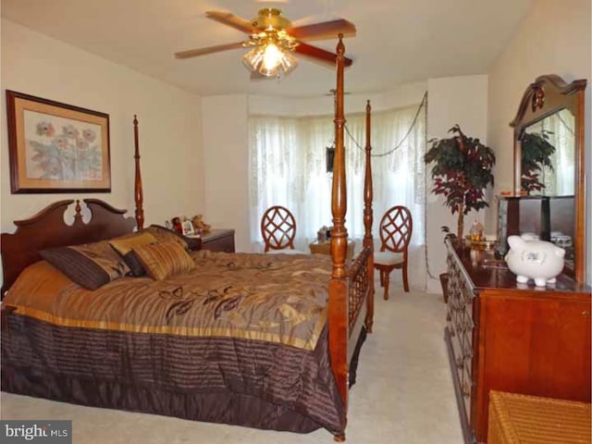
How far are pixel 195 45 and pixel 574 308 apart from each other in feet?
10.9

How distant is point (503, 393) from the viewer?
1686 millimetres

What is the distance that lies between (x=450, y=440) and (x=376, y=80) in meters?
3.78

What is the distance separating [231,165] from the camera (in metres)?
5.39

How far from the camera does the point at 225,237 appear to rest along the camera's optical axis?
187 inches

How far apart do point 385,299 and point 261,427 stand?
268 cm

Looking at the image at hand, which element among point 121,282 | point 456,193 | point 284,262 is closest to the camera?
point 121,282

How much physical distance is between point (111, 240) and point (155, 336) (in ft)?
4.12

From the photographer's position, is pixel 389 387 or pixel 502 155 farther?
pixel 502 155

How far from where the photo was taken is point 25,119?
2896mm

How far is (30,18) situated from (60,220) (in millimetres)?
1455

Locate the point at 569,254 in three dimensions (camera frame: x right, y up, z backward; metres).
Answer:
(1.37, -0.16, -1.97)

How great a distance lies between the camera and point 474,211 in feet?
14.9

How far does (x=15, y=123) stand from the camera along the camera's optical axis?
2.82 meters

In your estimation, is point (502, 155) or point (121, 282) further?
point (502, 155)

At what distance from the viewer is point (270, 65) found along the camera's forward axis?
2.45m

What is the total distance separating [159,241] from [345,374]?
6.19 feet

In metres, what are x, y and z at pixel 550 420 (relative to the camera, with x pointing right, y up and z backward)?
(0.96, -0.75, -1.49)

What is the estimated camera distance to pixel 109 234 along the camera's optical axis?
3.52m

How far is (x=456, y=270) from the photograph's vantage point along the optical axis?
2.63 metres

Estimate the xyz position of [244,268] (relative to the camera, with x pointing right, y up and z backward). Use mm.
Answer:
(-417, -380, -3211)

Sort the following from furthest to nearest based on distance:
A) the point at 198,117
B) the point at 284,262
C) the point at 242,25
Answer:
1. the point at 198,117
2. the point at 284,262
3. the point at 242,25

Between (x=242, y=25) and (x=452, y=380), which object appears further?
(x=452, y=380)
